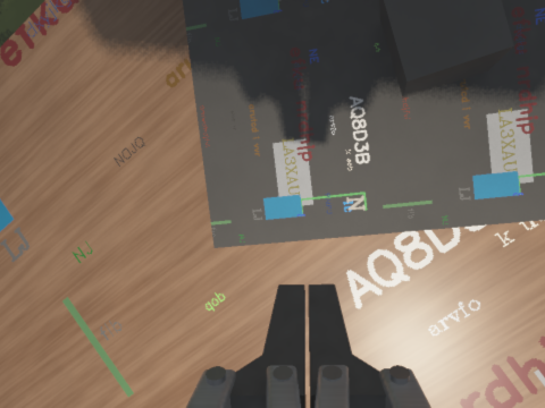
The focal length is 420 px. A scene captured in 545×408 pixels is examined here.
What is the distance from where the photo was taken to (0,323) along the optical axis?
316mm

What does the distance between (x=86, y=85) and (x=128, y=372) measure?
0.192m

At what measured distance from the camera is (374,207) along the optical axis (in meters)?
0.224

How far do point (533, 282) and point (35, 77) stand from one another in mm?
333

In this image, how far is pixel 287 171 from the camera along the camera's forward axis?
235 mm

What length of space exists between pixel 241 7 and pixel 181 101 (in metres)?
0.068

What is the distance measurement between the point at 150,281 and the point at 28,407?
0.139 metres

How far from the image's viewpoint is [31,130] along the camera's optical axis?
296 millimetres

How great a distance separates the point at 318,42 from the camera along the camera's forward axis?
225 mm

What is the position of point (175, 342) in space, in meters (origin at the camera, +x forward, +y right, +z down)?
(0.281, -0.063, 0.091)

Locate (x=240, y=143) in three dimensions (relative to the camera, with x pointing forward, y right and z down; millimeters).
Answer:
(241, -18, -34)

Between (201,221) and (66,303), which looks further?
(66,303)

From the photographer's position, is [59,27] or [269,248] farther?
[59,27]

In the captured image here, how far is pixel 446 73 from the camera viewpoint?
0.179 metres

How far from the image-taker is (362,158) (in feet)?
0.732

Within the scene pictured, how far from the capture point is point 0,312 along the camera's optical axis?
315 millimetres
